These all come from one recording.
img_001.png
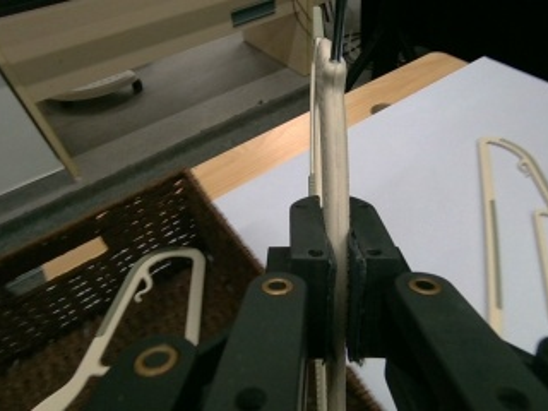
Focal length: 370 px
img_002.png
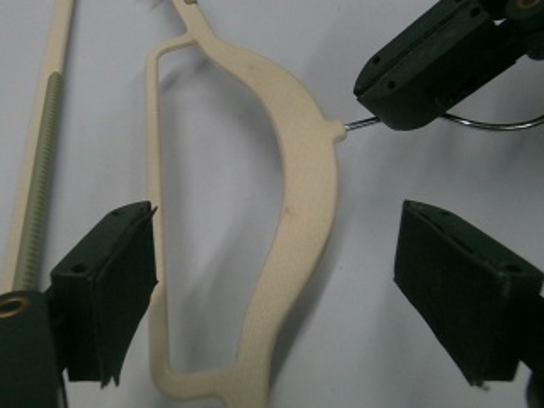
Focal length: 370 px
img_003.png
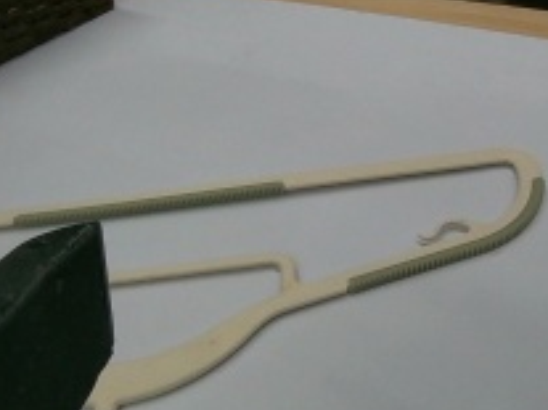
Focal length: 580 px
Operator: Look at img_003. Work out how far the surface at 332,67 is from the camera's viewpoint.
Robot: Somewhere near 410 mm.
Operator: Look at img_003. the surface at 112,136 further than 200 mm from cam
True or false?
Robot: True.
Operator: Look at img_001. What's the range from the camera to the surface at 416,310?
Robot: That's 63 mm.
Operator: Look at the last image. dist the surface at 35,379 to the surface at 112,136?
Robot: ~321 mm
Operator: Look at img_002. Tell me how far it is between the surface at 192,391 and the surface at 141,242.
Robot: I'd say 58 mm.
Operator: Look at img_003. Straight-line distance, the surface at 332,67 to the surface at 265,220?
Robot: My estimate is 163 mm.
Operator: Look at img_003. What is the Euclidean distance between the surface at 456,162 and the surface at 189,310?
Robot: 161 mm
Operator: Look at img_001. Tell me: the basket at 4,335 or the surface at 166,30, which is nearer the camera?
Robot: the basket at 4,335
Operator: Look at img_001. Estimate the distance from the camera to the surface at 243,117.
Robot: Close to 1628 mm.
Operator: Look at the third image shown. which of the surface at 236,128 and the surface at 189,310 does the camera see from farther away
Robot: The surface at 236,128 sits farther back.
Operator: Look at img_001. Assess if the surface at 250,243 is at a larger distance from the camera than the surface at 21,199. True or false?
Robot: False.
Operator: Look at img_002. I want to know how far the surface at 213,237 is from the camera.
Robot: I'd estimate 147 mm.
